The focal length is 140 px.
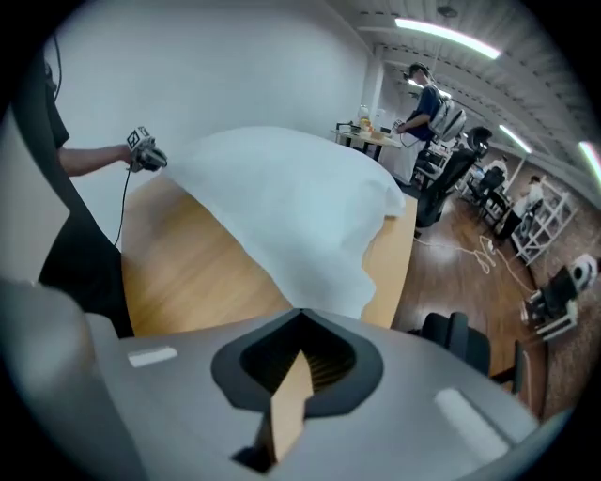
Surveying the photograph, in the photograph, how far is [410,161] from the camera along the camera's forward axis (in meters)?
1.27

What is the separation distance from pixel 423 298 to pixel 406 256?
1.17m

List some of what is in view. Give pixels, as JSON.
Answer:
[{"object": "cloth", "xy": [292, 207]}]

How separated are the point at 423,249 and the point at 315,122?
2.36 meters

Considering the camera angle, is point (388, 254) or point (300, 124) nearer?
point (388, 254)

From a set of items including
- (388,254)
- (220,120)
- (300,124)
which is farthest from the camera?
(300,124)

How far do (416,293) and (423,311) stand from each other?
170mm

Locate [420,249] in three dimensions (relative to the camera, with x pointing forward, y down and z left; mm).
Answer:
(1294, 102, -1319)

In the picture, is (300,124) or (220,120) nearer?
(220,120)

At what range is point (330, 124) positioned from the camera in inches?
85.27

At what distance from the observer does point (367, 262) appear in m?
0.29

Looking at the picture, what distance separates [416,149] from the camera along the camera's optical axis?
3.833ft

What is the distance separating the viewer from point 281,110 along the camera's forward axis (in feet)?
4.31

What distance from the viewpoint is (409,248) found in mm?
314

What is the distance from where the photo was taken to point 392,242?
322mm

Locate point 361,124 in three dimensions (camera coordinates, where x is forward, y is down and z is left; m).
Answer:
(2.309, -2.398, -1.237)

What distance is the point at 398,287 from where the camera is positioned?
257 mm

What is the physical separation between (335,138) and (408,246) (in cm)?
314.4
